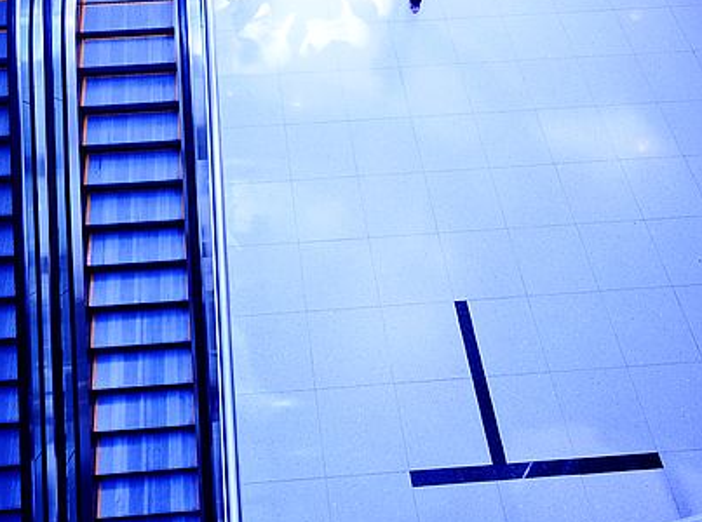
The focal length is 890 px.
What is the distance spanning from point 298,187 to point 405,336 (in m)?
1.60

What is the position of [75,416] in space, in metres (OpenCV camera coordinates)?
(-1.98, 1.11, 6.38)

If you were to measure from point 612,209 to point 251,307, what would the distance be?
3238mm

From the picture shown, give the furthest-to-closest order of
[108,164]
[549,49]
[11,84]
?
[549,49] > [108,164] > [11,84]

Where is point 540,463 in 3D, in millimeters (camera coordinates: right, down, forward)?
(1342, 1434, 6919)

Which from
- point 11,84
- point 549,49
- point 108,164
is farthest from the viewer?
point 549,49

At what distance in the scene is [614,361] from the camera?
7.36 meters

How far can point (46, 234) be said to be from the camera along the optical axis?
20.6 ft

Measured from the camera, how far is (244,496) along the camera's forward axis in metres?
6.57

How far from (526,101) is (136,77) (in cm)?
363

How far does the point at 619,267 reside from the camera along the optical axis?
7.75 m

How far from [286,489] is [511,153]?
11.7ft

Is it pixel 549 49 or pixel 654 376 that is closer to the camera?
pixel 654 376

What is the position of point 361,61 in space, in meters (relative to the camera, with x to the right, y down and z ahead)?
(0.10, -1.93, 8.44)

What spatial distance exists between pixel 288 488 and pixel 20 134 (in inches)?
125

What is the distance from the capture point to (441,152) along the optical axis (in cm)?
810

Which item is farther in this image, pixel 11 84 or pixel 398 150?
pixel 398 150

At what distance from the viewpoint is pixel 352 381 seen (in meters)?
7.05

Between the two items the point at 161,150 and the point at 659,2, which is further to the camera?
the point at 659,2

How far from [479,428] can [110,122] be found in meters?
3.83

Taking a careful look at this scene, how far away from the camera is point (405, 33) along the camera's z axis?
8651 mm

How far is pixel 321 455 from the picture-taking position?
6.77 meters

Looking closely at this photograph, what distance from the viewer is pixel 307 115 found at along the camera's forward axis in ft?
26.6
